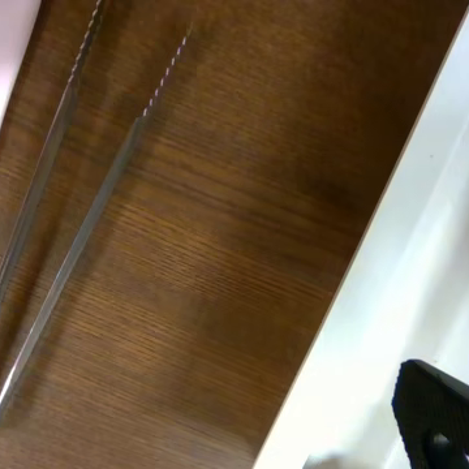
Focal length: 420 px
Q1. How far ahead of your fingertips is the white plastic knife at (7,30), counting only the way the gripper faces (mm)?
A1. 140

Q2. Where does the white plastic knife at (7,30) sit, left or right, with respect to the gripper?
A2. left

